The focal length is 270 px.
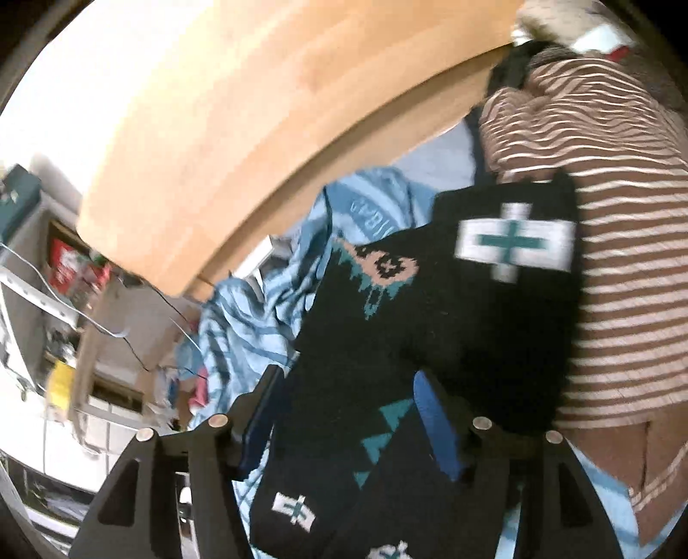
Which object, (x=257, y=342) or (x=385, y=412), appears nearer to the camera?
(x=385, y=412)

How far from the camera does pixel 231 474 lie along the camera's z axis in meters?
0.061

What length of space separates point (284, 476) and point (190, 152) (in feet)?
1.647

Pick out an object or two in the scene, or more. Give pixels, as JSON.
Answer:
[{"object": "wooden headboard", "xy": [257, 128]}]

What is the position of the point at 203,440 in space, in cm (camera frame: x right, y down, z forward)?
(-4.2, 4.4, 6.5)

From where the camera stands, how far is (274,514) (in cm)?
24.7

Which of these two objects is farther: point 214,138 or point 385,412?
point 214,138

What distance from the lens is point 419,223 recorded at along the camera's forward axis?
0.326 meters

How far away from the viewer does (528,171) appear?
0.159m

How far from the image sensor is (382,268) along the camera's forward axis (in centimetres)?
29.1

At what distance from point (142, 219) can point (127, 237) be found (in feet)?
0.181

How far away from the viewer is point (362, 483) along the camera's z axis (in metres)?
0.210

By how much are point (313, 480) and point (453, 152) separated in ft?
1.560

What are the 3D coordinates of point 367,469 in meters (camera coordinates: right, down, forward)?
(0.025, 0.165, 0.215)

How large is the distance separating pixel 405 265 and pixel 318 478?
0.247 meters

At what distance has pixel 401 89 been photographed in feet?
1.151

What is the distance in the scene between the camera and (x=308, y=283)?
1.239ft

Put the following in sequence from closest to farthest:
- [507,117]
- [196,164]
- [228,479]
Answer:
[228,479]
[507,117]
[196,164]
